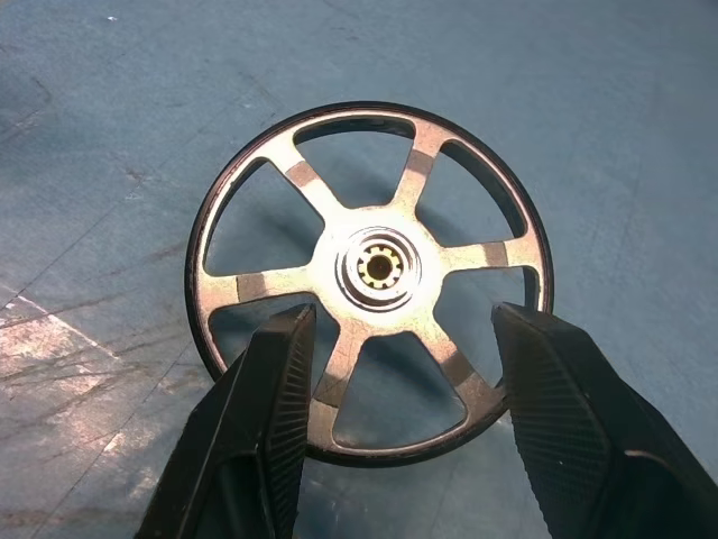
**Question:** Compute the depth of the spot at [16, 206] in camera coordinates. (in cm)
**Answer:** around 11.9 cm

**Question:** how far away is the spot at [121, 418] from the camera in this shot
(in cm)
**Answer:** around 10.5 cm

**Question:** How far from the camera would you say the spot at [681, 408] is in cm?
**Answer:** around 15.7 cm

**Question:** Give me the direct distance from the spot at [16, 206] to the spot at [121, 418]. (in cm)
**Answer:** around 6.5 cm

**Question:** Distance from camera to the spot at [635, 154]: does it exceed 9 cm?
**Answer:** yes

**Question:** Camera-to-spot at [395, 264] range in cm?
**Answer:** around 10.5 cm

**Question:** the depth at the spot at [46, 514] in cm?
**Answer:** around 9.4 cm

